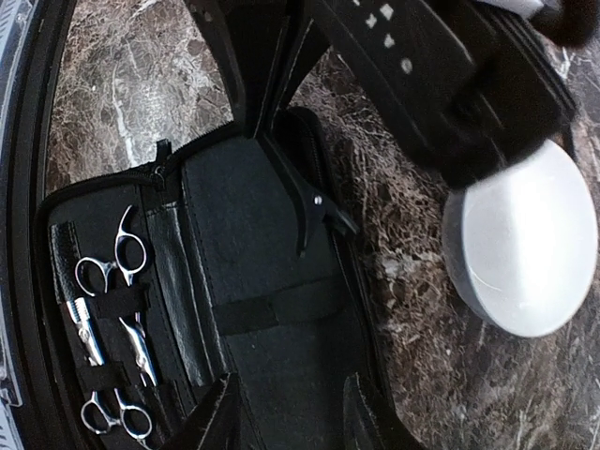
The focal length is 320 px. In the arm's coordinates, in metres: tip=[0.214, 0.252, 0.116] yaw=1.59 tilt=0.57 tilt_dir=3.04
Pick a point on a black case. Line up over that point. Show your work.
Black case: at (253, 295)
Spot straight below the gripper: (281, 336)
Error right in the image ≈ -0.016 m
Error up in the image ≈ 0.022 m
Image right, in the arm's axes = (cos(yaw), sin(yaw)) = (cos(1.59), sin(1.59)) = (-0.019, 1.000)
Image up, in the arm's axes = (-sin(yaw), cos(yaw)) = (-1.000, -0.019)
Move = error right * image right + error up * image up = -0.016 * (-0.019, 1.000) + 0.022 * (-1.000, -0.019) = (-0.022, -0.016) m
New position = tip + move = (0.214, 0.252) + (-0.022, -0.016) = (0.192, 0.236) m
Distance to move = sqrt((-0.022)^2 + (-0.016)^2) = 0.027 m
Lined up before moving (within 0.02 m)? 0.027 >= 0.02, so no
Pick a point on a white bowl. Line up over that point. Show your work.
White bowl: at (519, 232)
Spot straight below the gripper: (281, 336)
Error right in the image ≈ 0.123 m
Error up in the image ≈ 0.054 m
Image right, in the arm's axes = (cos(yaw), sin(yaw)) = (cos(1.59), sin(1.59)) = (-0.019, 1.000)
Image up, in the arm's axes = (-sin(yaw), cos(yaw)) = (-1.000, -0.019)
Move = error right * image right + error up * image up = 0.123 * (-0.019, 1.000) + 0.054 * (-1.000, -0.019) = (-0.056, 0.122) m
New position = tip + move = (0.214, 0.252) + (-0.056, 0.122) = (0.158, 0.374) m
Distance to move = sqrt((-0.056)^2 + 0.122^2) = 0.134 m
Lined up before moving (within 0.02 m)? 0.134 >= 0.02, so no
